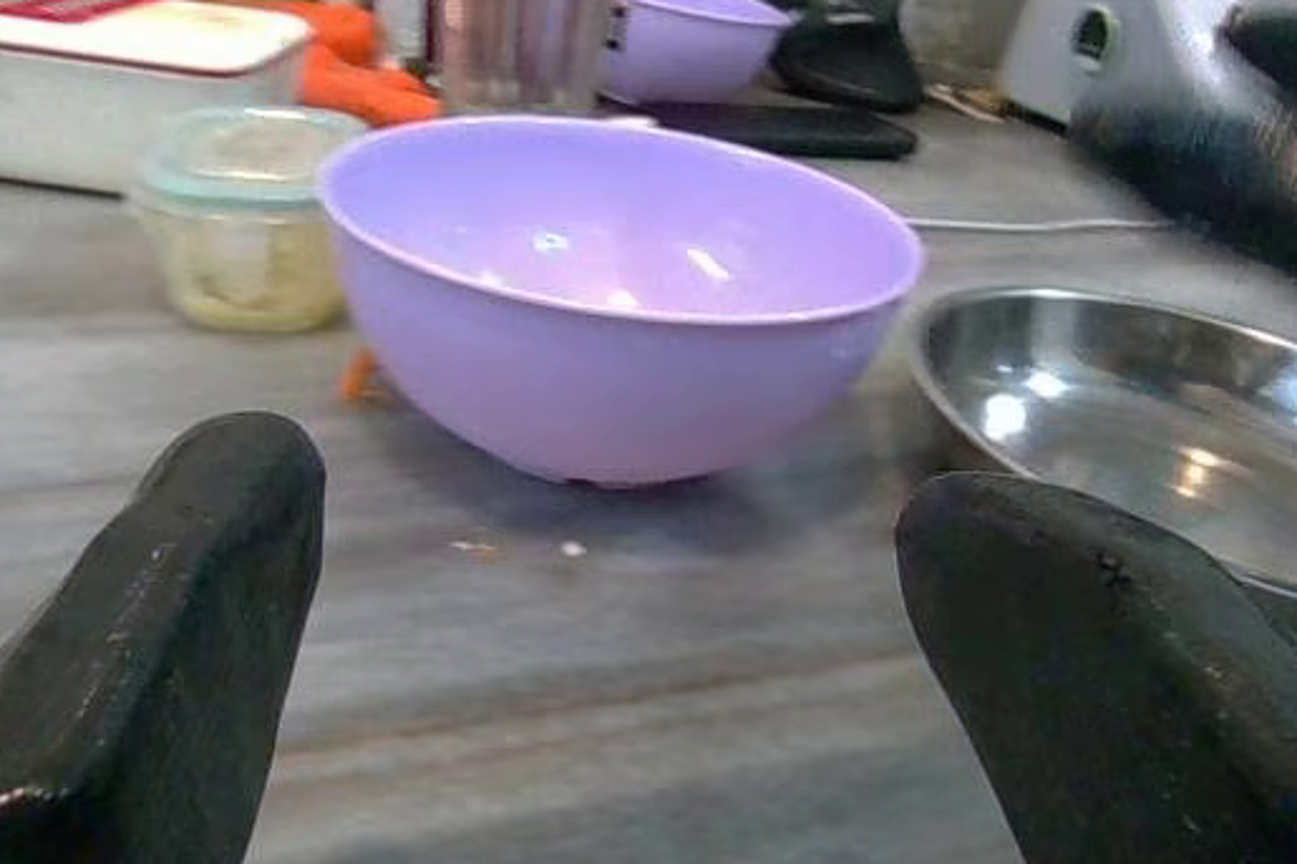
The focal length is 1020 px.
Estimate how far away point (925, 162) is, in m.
0.564
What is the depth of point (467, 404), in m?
0.209
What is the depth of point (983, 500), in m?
0.092
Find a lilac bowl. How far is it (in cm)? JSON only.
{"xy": [610, 285], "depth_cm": 29.5}
